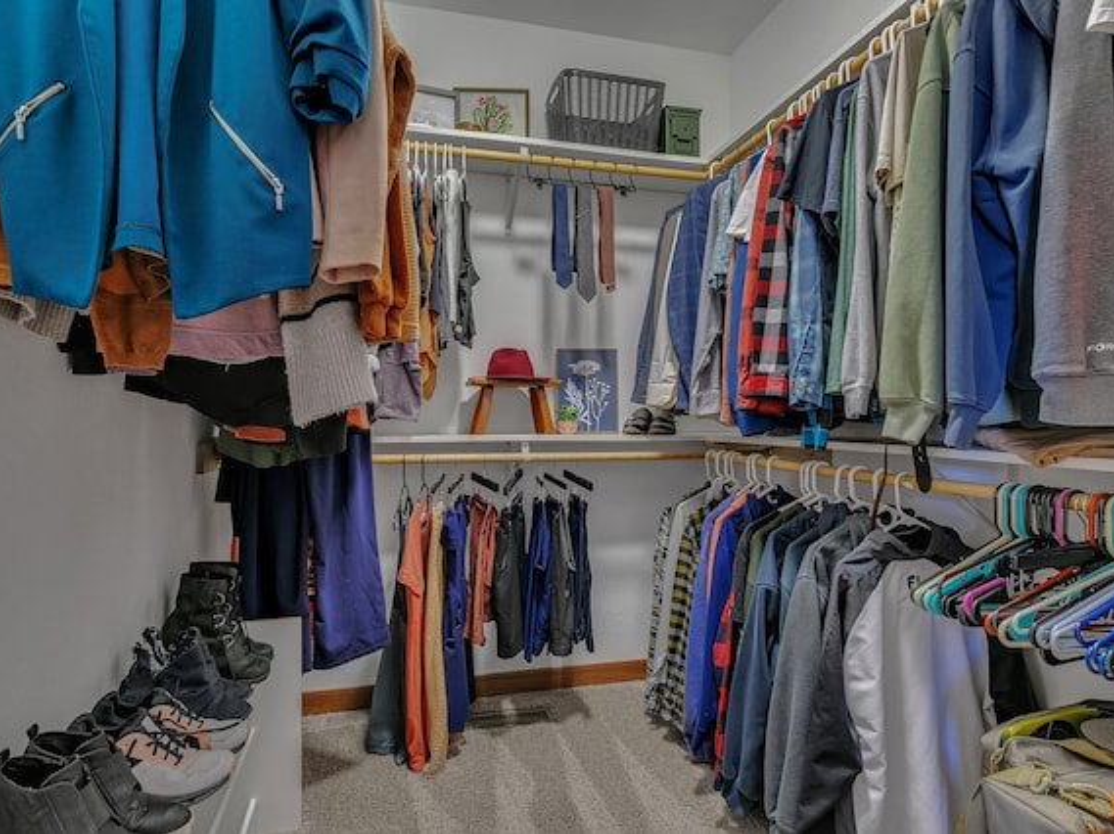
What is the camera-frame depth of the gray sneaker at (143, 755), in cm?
96.1
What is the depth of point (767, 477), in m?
2.208
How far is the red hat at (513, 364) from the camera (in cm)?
255.9
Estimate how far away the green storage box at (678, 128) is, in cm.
270.1
